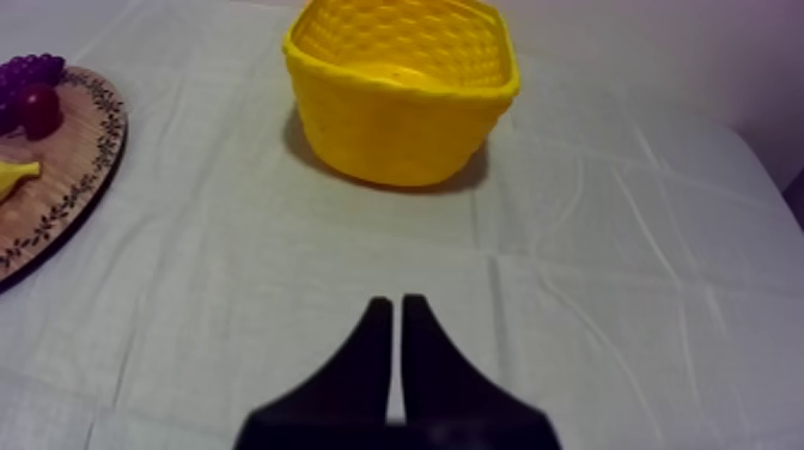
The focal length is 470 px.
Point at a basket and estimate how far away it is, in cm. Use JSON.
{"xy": [402, 89], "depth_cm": 28.8}
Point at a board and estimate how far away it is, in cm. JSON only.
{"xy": [67, 180], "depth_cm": 29.3}
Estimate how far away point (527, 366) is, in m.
0.296
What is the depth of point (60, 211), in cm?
27.2
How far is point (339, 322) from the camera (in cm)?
28.8
